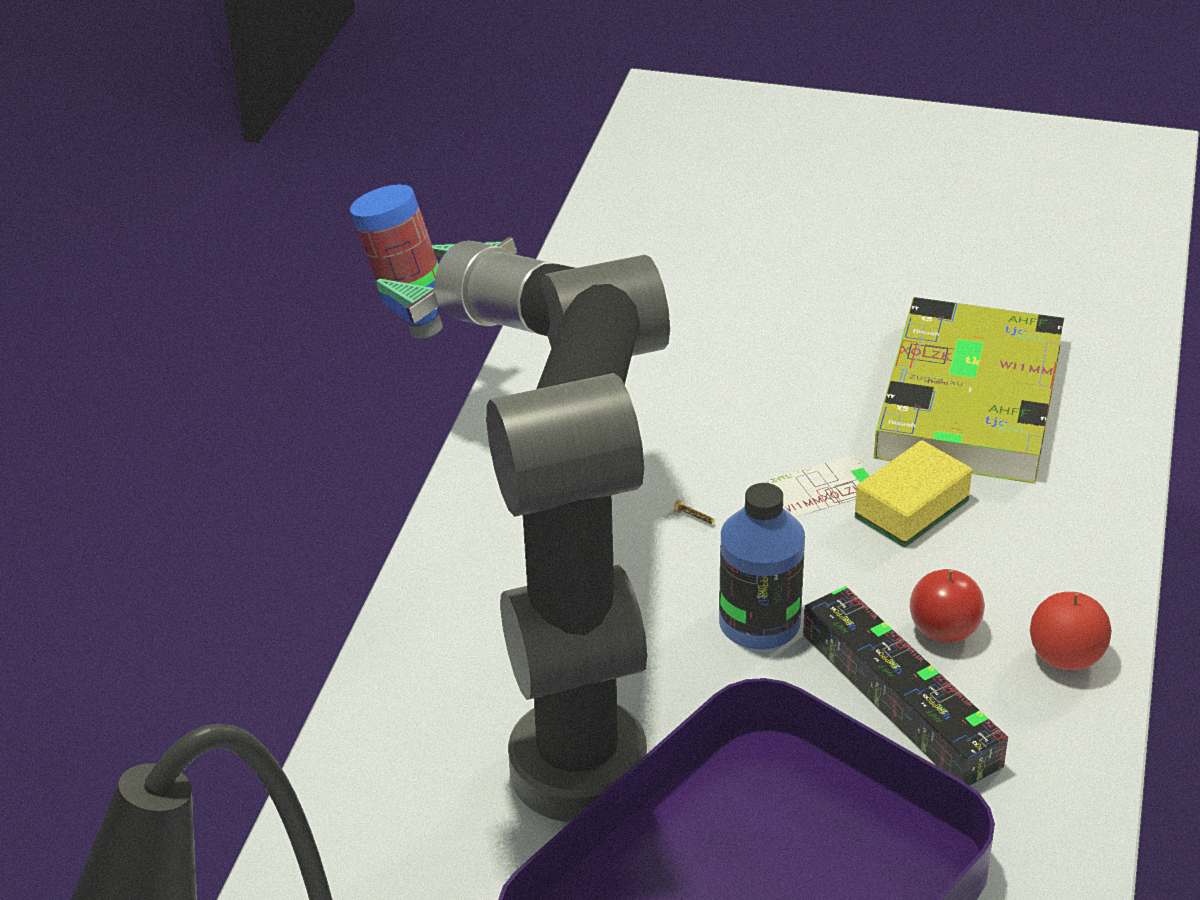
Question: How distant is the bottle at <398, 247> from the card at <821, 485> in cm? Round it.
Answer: around 43 centimetres

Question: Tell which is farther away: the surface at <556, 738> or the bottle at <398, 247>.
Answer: the bottle at <398, 247>

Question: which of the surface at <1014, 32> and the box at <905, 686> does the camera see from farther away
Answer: the surface at <1014, 32>

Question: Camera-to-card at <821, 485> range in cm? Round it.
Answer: around 187 centimetres

